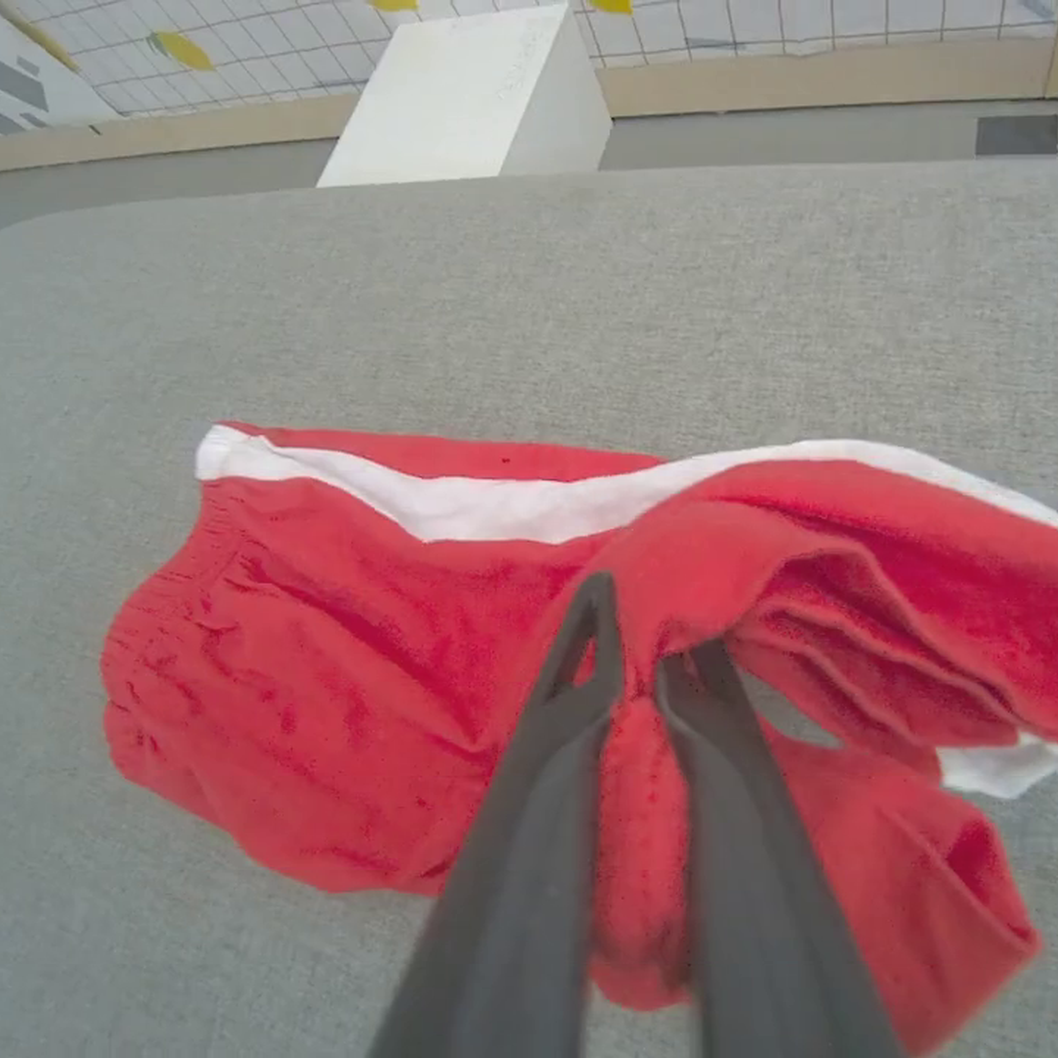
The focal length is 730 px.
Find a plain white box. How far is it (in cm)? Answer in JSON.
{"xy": [482, 97], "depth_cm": 72.5}
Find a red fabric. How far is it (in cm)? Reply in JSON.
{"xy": [325, 648], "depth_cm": 20.9}
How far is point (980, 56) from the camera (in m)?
0.672
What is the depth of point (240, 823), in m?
0.206
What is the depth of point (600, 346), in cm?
27.8
